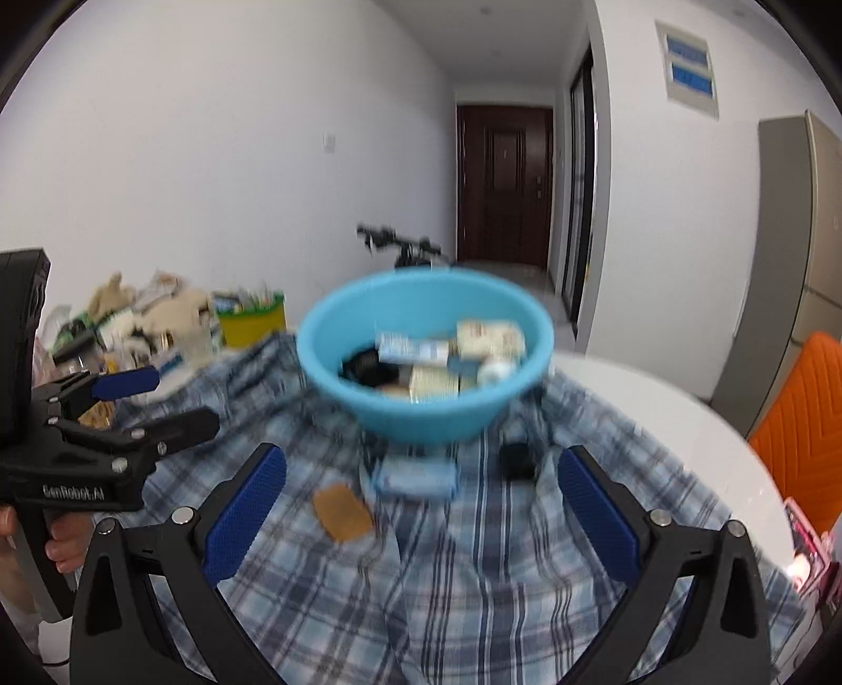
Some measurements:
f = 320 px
Is the blue plaid cloth located at <489, 586> a place that the round light-blue plastic basin located at <416, 303> reaches by moving closer to the camera or farther from the camera?
[A] closer
[B] farther
A
If the robot picked up the round light-blue plastic basin located at <416, 303>, which way would it have to carry it in the image to reach the blue plaid cloth located at <489, 586>, down or up?
[A] up
[B] down
B
For grasp planning: is the width of the round light-blue plastic basin located at <416, 303> more than 10 cm?
[A] Yes
[B] No
A
